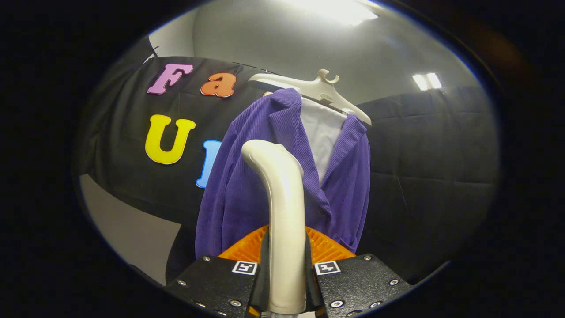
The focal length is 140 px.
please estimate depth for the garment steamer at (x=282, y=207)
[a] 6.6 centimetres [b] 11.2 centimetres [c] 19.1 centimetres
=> b
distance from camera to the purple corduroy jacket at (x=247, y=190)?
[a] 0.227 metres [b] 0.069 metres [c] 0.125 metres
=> a
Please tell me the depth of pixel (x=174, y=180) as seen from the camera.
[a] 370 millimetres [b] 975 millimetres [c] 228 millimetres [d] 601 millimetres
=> d
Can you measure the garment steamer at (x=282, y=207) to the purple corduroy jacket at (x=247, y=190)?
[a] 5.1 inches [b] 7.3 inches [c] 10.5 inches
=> a
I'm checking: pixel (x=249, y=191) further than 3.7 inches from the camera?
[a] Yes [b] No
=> a
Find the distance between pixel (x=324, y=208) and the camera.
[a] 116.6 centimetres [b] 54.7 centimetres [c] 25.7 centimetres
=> c
